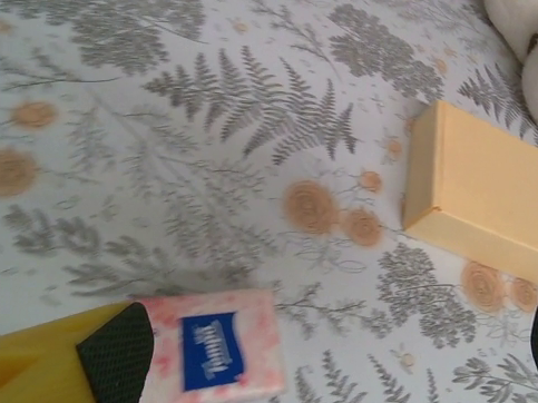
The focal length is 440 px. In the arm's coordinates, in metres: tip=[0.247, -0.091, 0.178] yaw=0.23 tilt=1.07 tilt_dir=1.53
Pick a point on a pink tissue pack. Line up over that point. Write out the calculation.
Pink tissue pack: pixel (203, 354)
Where the gripper would land: (211, 380)
Error right in the picture ≈ -0.006 m
Error up in the picture ≈ 0.011 m
Picture right, in the arm's axes = (cos(yaw), sin(yaw)) = (cos(0.23), sin(0.23)) = (0.974, 0.228)
Picture up, in the arm's axes = (-sin(yaw), cos(yaw)) = (-0.228, 0.974)
Move = error right × picture right + error up × picture up = -0.006 × (0.974, 0.228) + 0.011 × (-0.228, 0.974) = (-0.008, 0.009) m
Goal = tip + move = (0.247, -0.091) + (-0.008, 0.009) = (0.239, -0.082) m
Distance to move = √((-0.008)² + 0.009²) = 0.012 m
Lined up to begin with (within 0.02 m)? 0.012 < 0.02, so yes
